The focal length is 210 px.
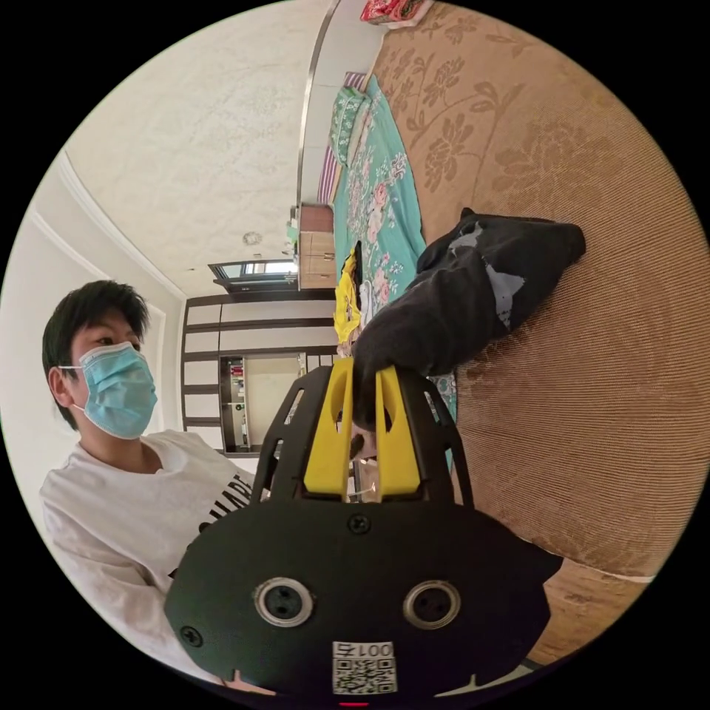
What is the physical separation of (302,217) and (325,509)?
2030mm

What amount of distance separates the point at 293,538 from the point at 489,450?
0.953 ft

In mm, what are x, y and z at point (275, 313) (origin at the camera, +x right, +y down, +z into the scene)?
(-1365, -798, 3240)

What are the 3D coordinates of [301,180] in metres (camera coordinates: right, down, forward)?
(-0.468, -1.503, 1.292)

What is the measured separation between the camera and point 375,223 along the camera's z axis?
2.115 ft

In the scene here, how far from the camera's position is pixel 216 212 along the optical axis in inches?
55.58

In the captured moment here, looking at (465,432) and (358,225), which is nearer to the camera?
(465,432)

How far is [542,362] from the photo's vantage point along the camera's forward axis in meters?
0.180

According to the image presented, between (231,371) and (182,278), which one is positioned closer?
(182,278)

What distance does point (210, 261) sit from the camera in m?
2.145

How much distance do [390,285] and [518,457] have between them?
53.3 centimetres

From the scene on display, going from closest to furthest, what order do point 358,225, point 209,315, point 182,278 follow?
point 358,225, point 182,278, point 209,315

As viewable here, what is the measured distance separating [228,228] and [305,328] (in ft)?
6.326

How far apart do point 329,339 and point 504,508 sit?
3.340 metres

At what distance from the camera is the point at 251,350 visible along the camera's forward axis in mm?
3131

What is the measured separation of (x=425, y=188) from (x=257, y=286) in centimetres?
333.7

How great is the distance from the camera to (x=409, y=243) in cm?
45.0

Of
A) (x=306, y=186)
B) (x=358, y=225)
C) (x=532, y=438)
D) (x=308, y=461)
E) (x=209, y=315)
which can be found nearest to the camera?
(x=308, y=461)

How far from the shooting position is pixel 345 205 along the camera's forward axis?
1138 millimetres

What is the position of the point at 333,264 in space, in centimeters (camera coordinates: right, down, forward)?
(-26.2, -103.3, 205.5)

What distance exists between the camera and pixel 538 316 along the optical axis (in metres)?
0.181

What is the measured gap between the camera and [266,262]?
8.025ft

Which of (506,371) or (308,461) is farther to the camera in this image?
(506,371)
